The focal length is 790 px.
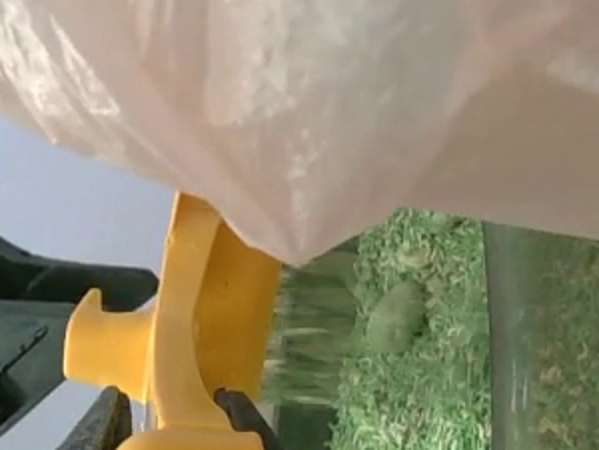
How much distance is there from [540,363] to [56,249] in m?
0.73

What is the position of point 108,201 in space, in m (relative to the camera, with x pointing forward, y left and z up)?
(0.859, 0.213, 0.027)

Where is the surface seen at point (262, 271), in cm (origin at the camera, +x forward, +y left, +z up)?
(19.9, 1.0, -1.2)

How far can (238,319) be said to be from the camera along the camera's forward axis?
0.19 meters

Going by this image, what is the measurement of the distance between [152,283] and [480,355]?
0.17 m

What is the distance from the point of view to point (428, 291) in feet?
1.25

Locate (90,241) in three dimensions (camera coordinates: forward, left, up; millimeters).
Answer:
(845, 230, -17)

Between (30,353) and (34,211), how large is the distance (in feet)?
1.69

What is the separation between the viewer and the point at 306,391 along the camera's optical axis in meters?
0.40

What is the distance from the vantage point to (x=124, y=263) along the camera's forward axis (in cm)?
85.2

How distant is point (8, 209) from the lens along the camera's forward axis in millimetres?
822

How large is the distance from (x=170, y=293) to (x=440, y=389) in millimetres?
188

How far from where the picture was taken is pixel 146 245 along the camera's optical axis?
86.5 cm

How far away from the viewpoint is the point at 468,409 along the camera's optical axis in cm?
29.2

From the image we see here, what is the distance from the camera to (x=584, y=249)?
182 mm

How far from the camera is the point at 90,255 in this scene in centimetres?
84.3
